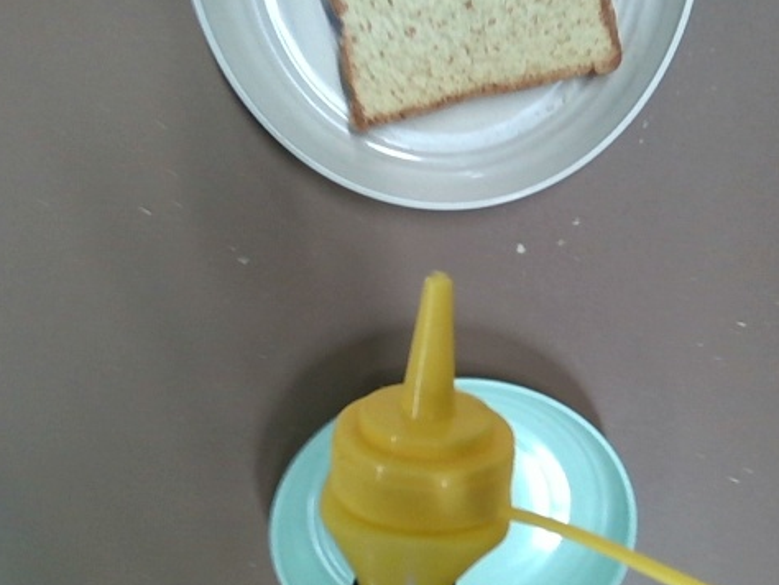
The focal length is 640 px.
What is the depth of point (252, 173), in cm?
29.5
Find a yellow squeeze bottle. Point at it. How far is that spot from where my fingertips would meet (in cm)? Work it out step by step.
Where the fingertips would meet: at (415, 568), depth ≈ 16.4 cm
Yellow squeeze bottle: at (418, 485), depth ≈ 11.6 cm
Ahead = object depth - fingertip depth = 11.6 - 16.4 = -4.8 cm
Right of the fingertips ≈ 0.4 cm
Down from the fingertips ≈ -3.2 cm
Distance = √(ahead² + right² + down²) = √((-4.8)² + 0.4² + (-3.2)²) = 5.8 cm
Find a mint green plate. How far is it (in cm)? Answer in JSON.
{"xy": [569, 474], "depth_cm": 35.5}
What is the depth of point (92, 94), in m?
0.278
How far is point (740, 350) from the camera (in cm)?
34.4
